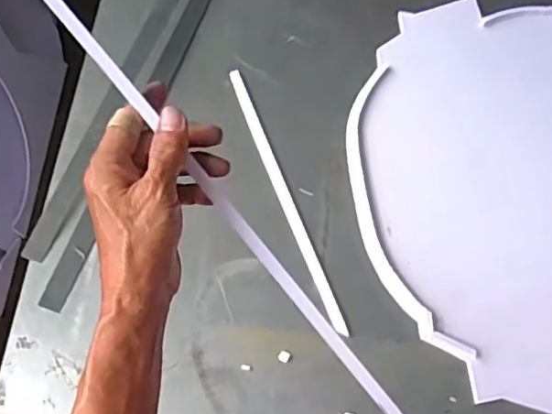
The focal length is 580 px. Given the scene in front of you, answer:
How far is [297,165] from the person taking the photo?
745 millimetres

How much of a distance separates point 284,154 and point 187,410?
336mm

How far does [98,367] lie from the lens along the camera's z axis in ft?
1.143

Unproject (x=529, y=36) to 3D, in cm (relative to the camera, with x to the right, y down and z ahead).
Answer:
(35.2, -23.1, 84.0)

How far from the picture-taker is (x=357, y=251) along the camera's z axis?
69.4cm

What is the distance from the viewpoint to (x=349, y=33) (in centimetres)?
85.8

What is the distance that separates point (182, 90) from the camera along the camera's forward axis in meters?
0.806

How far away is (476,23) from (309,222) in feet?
1.320

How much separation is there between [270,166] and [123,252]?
40.0 centimetres

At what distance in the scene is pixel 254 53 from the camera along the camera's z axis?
0.842 m

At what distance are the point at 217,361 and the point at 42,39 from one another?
4.453ft

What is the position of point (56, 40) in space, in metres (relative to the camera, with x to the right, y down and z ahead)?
(-0.610, -0.451, 1.690)

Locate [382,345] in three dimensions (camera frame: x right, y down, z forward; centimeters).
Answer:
(11.9, 15.7, 63.8)

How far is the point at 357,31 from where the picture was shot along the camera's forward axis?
85.8 cm

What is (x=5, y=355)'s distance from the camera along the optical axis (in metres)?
0.626

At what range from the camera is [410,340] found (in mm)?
639
